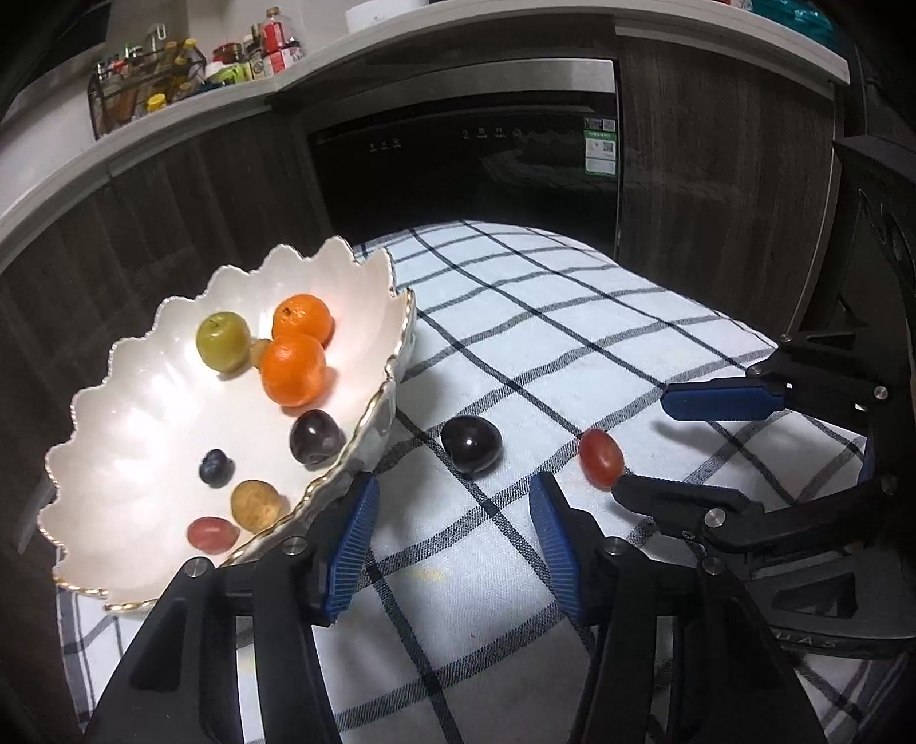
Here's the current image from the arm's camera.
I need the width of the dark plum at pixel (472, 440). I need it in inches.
1.0 in
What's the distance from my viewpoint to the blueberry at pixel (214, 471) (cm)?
16.0 cm
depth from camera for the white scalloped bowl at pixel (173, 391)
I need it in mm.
227 mm
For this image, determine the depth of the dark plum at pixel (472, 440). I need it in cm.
15.5 cm
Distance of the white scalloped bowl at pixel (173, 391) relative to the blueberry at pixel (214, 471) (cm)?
13.1 cm
